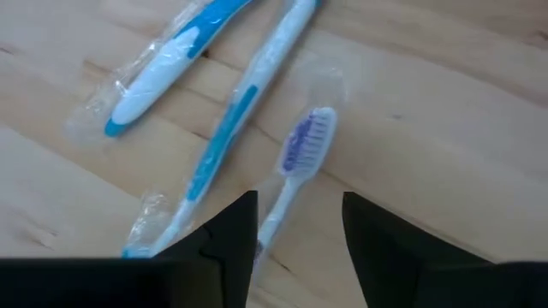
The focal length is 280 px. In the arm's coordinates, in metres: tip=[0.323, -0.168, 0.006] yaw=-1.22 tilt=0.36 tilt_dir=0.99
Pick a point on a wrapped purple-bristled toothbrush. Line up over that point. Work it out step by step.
Wrapped purple-bristled toothbrush: at (294, 171)
Where the gripper would land: (305, 194)
Offset right in the picture ≈ -0.005 m
Offset up in the picture ≈ 0.010 m
Picture right, in the arm's axes = (cos(yaw), sin(yaw)) = (cos(-1.22), sin(-1.22)) = (0.344, -0.939)
Picture up, in the arm's axes = (-sin(yaw), cos(yaw)) = (0.939, 0.344)
Move = offset right × picture right + offset up × picture up = -0.005 × (0.344, -0.939) + 0.010 × (0.939, 0.344) = (0.008, 0.008) m
Target = tip + move = (0.323, -0.168) + (0.008, 0.008) = (0.331, -0.160) m
Distance to move = √(0.008² + 0.008²) = 0.011 m
Lined up before moving (within 0.02 m)? 0.011 < 0.02, so yes
